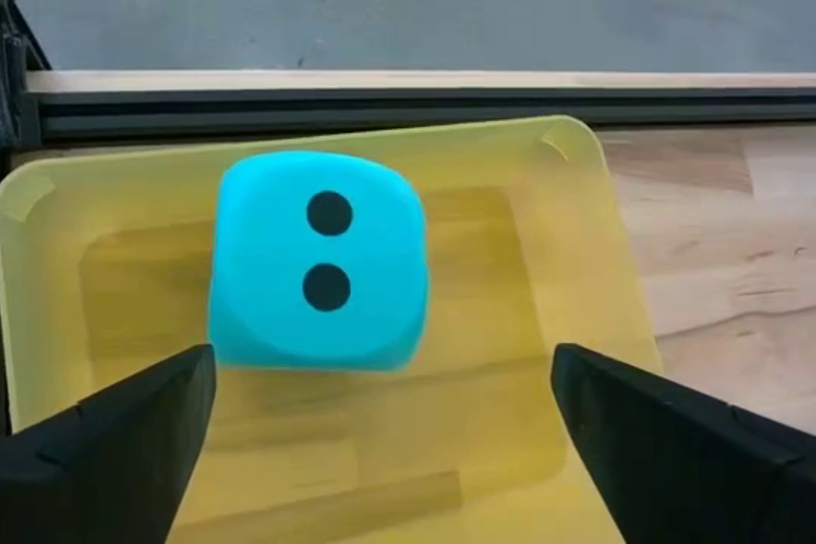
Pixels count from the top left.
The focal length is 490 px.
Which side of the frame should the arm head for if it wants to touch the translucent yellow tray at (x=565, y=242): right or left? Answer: right
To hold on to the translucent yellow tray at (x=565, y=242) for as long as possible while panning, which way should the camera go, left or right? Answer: right
